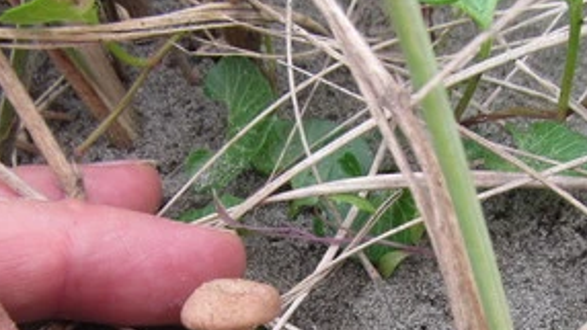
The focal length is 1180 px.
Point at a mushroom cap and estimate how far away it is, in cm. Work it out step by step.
Position in the image: (230, 306)
Opposite edges: (181, 312), (280, 298)
Size in pixels = sqrt((280 - 181)**2 + (312 - 298)**2) = 100 px
True size ~ 1.5 cm
Distance from the camera = focal length * true size / size in pixels = 1180 * 1.5 / 100 = 17.7 cm
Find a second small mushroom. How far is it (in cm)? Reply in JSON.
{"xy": [243, 322], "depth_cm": 17.3}
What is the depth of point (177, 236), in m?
0.190
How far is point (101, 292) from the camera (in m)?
0.192
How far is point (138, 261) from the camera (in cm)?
18.9
